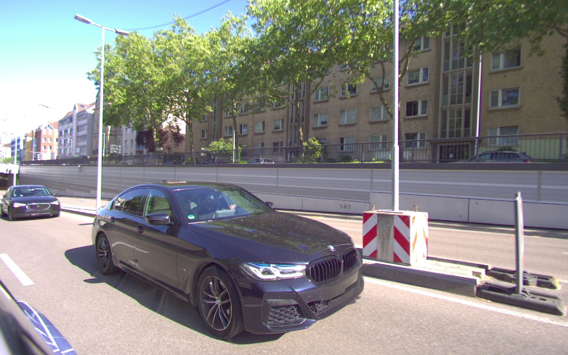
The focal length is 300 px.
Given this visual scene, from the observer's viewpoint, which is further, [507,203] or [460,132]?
[460,132]

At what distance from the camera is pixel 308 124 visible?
3362 centimetres

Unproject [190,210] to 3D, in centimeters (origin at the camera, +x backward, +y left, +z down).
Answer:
(-549, 174, 59)

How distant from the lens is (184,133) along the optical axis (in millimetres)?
60540

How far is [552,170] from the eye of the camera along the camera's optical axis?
33.0 ft

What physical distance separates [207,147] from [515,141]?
38.0m

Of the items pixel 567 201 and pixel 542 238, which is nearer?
pixel 542 238

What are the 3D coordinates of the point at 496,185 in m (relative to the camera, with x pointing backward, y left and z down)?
(-11.05, -7.79, 0.28)

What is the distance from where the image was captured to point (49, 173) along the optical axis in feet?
180

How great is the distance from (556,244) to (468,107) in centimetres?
1914

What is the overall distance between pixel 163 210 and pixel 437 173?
36.0 ft

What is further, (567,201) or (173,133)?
(173,133)

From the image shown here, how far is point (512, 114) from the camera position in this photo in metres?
21.8

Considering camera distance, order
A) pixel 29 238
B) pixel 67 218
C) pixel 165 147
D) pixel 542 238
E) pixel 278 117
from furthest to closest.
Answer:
pixel 165 147, pixel 278 117, pixel 67 218, pixel 542 238, pixel 29 238

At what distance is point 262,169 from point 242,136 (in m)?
23.2

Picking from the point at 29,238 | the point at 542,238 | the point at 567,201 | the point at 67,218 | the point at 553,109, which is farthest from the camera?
the point at 553,109

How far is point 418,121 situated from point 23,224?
1061 inches

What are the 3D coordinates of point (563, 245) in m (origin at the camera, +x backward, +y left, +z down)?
(-7.79, -7.20, 1.70)

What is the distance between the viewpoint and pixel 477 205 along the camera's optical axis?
1133 cm

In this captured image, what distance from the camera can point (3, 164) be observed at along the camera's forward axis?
74115 mm

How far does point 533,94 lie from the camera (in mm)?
21040

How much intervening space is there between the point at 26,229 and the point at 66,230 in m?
1.54

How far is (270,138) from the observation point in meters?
37.5
